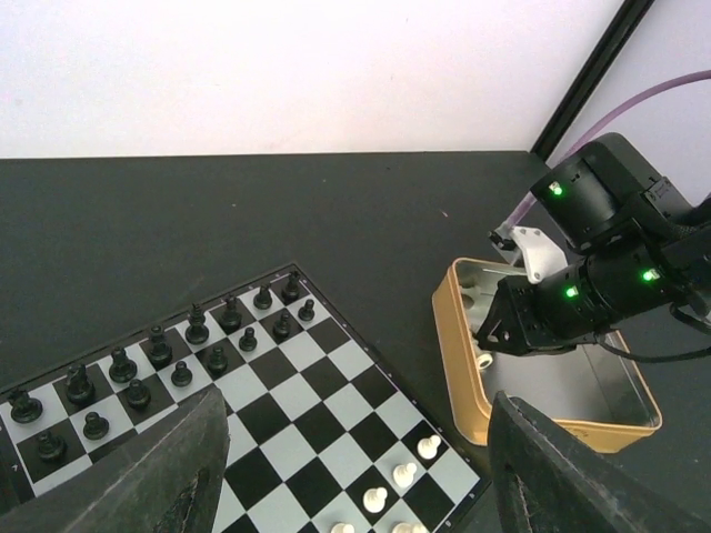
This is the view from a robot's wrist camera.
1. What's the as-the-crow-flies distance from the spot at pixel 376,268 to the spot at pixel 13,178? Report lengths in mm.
403 mm.
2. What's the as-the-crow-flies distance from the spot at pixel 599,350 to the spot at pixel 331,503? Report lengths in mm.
340 mm.
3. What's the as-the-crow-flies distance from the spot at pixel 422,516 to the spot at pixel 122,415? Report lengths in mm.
231 mm.
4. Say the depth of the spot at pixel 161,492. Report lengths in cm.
6.7 cm.
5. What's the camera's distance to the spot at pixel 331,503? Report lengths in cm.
30.9 cm.
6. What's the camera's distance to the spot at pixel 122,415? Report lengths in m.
0.313 m.
